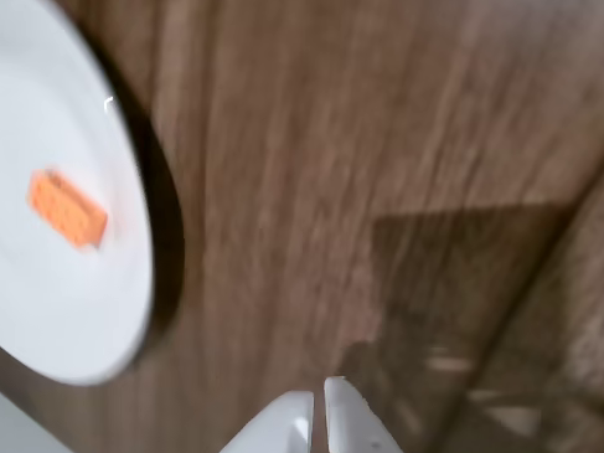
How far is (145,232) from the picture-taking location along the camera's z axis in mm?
156

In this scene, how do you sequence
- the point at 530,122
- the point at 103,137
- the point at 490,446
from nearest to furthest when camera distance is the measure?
the point at 530,122 → the point at 490,446 → the point at 103,137

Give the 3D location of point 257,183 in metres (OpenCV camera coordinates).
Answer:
(-0.016, -0.016, 0.155)

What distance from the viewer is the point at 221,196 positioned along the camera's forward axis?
0.164 m

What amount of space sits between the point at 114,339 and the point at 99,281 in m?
0.030

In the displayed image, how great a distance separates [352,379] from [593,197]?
0.306 feet

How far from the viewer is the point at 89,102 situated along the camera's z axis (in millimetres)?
157

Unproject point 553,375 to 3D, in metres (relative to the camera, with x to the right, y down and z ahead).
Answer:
(0.070, 0.042, 0.125)

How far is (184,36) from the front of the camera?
0.505ft

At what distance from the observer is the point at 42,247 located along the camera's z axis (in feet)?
0.721

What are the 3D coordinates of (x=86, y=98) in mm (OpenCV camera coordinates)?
(-82, -48, 158)

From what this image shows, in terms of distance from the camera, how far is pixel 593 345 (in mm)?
119

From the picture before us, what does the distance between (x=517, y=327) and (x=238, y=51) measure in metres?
0.121

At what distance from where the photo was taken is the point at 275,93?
14.3cm

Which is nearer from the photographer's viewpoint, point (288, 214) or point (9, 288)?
point (288, 214)

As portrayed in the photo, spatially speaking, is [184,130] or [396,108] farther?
[184,130]

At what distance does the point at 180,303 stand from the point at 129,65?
0.102 meters

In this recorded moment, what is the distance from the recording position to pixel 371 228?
0.139m

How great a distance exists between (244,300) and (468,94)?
4.22 inches

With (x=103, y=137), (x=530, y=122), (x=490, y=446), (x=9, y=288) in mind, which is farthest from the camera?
(x=9, y=288)

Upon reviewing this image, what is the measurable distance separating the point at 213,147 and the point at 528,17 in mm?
103

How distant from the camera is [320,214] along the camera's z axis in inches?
5.76
